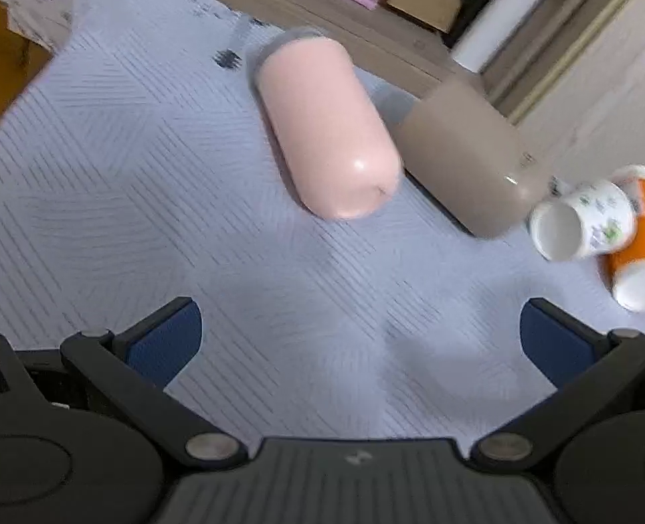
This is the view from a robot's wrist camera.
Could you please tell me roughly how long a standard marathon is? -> About 42 kilometres
How much distance separates the camera from the grey-clothed table at x=96, y=201 (millimeters)? -> 224 mm.
I need the depth offset of the orange paper cup at x=644, y=248 relative to the tan cup at x=467, y=161, please. I need it in millimeters. -> 80 mm.
How much distance separates the camera from the pink cup at x=323, y=138 (millimeters)? -> 262 mm.
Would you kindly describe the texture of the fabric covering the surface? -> Fine ridged lines in geometric patches
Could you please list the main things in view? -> Pink and taupe rounded containers, paper cups, pale cloth, gripper
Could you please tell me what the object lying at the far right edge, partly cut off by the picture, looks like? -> It looks like an orange and white paper cup.
